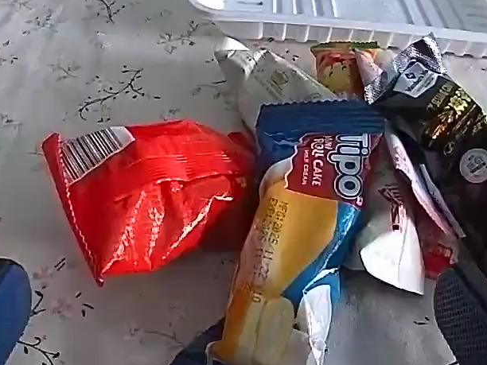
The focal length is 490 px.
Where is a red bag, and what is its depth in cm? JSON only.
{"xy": [152, 197], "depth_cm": 15.9}
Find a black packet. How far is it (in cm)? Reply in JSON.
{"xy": [470, 157], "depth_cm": 18.8}
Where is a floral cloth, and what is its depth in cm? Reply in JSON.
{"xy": [104, 14], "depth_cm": 38.3}
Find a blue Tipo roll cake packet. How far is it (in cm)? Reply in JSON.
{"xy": [287, 253], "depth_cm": 15.6}
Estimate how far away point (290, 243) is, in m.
0.158
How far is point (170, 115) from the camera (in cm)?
29.4
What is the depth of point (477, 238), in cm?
18.5
